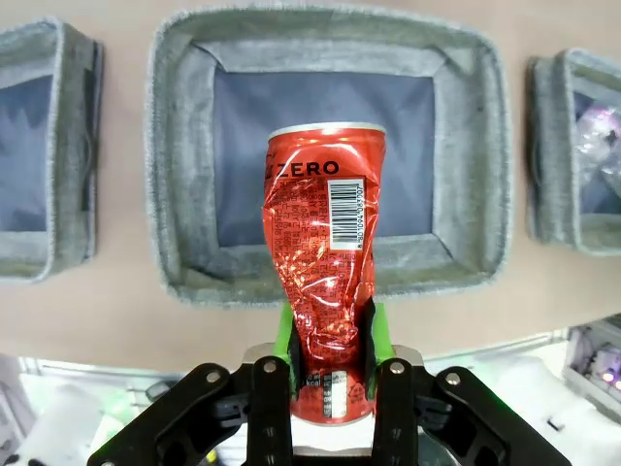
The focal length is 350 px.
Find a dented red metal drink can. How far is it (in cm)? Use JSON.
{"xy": [325, 223], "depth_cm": 12.9}
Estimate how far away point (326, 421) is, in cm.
13.7
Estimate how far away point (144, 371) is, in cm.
32.8
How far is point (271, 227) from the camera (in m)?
0.134
